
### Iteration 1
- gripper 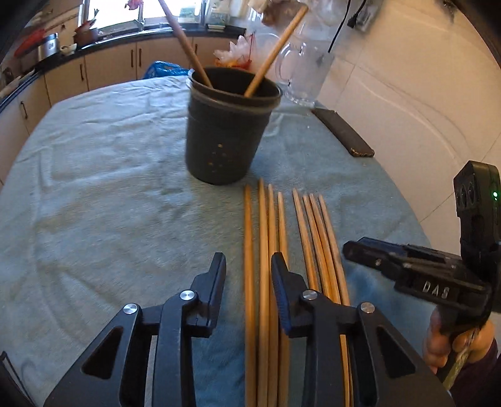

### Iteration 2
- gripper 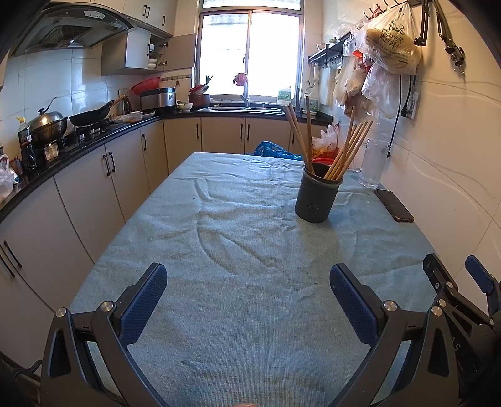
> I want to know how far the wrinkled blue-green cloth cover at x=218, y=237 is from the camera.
~0.322 m
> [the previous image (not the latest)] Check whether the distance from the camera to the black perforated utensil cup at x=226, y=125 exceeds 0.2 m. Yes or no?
no
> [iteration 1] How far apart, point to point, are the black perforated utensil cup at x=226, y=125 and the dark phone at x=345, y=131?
~0.320 m
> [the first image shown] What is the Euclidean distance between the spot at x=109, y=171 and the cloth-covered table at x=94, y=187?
~0.027 m
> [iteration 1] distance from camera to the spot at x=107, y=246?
~0.129 m
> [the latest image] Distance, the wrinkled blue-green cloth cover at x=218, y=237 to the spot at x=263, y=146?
~0.843 m
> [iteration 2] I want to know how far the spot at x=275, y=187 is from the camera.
~0.484 m
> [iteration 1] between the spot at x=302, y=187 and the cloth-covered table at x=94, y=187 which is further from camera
the spot at x=302, y=187
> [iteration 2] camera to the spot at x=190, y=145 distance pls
~1.553 m
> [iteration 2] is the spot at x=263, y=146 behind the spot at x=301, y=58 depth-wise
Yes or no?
no
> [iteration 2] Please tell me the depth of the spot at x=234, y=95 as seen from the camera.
~1.836 m
